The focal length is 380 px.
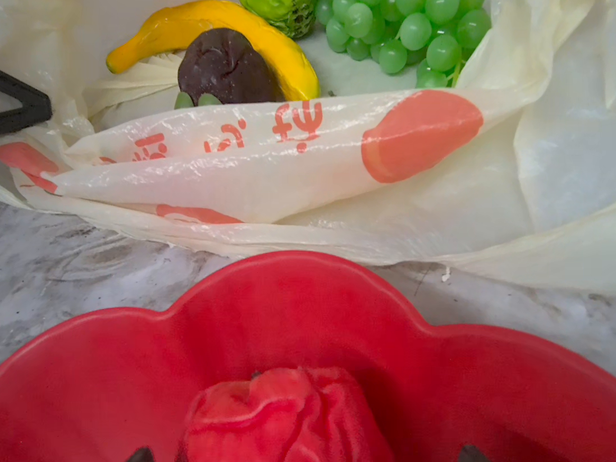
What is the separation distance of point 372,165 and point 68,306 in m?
0.172

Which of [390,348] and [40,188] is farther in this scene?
[40,188]

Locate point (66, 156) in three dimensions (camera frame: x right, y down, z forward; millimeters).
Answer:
(-130, -37, 205)

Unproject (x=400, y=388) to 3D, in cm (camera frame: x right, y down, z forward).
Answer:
(3.0, 4.8, 12.1)

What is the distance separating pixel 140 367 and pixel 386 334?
0.284 ft

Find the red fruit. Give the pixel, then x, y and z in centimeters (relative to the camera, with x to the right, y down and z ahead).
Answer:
(277, 430), at (-0.7, 4.4, 8.7)

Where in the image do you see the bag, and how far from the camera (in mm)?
(562,92), 140 mm

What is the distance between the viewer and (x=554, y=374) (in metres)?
0.099

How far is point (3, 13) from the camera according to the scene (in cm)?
22.3

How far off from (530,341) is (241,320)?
9.2 cm

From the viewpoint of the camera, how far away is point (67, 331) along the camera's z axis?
12.9 centimetres

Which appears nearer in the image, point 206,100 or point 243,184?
point 243,184

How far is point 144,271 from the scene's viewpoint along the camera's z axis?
20.4cm

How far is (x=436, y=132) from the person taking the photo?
0.141 meters

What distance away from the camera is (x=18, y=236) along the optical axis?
0.236 m

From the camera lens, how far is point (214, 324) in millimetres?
134

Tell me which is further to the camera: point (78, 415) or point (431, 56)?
point (431, 56)

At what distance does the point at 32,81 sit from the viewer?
0.803 feet

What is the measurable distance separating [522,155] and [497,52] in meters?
0.042
